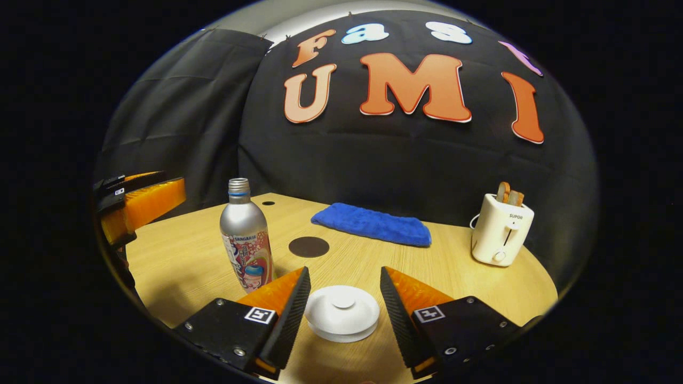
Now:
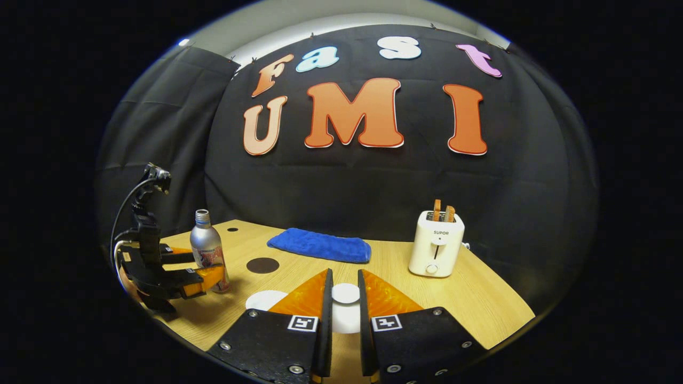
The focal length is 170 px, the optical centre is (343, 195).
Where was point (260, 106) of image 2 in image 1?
[304, 75]
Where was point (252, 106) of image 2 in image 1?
[293, 76]
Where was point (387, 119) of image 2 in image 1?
[453, 94]
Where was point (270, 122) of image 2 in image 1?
[316, 90]
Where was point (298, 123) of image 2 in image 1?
[349, 91]
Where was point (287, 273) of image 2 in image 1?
[341, 258]
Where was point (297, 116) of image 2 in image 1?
[348, 83]
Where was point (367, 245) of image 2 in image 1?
[425, 227]
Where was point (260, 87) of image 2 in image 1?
[301, 58]
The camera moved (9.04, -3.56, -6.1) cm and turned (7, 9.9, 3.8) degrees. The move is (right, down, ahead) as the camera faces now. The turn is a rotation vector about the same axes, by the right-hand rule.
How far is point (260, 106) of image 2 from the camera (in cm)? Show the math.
In image 1: (304, 75)
Lens distortion: too large to triangulate
Depth: about 65.2 cm
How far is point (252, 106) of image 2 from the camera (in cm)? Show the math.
In image 1: (293, 76)
Lens distortion: too large to triangulate
Depth: about 67.2 cm
